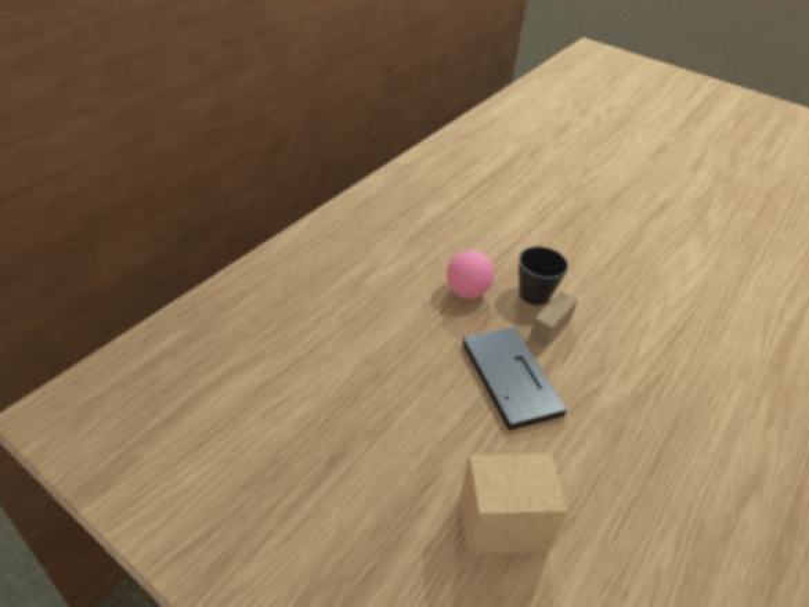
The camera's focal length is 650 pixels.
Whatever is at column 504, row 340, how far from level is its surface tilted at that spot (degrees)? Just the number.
0
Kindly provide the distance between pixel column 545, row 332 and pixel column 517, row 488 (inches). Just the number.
9.2
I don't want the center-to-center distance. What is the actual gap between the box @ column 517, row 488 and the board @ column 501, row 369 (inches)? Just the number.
2.7
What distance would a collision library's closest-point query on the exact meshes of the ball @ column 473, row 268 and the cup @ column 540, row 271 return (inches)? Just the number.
1.1
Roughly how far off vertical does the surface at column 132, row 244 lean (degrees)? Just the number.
0
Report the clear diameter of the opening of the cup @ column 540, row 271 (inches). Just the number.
2.1
